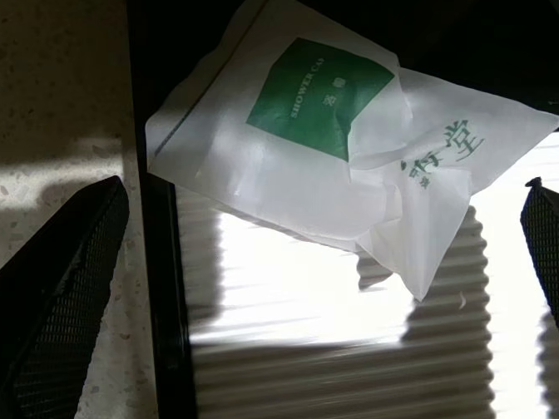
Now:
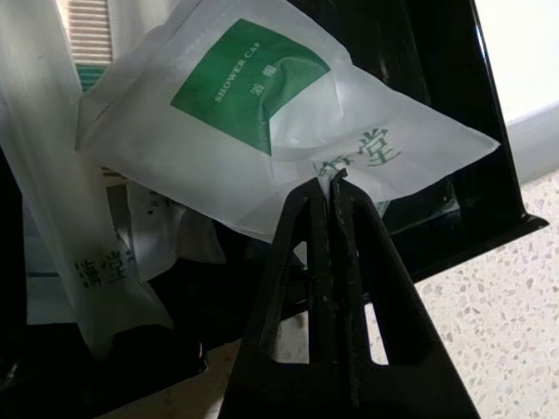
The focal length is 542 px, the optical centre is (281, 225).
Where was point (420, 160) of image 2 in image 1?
moved
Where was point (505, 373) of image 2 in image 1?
out of view
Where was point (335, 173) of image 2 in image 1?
moved
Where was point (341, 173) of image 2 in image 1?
moved
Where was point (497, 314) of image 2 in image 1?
out of view
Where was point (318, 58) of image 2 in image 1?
moved
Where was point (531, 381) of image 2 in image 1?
out of view
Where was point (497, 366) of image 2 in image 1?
out of view
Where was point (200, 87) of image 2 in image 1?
moved
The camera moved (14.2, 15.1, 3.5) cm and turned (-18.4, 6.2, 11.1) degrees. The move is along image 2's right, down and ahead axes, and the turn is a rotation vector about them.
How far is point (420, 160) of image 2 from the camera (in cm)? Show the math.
In image 1: it moved, so can't triangulate
Depth by eye: about 15.4 cm
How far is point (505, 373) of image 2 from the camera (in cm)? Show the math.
In image 1: out of view, so can't triangulate
Depth by eye: about 24.9 cm
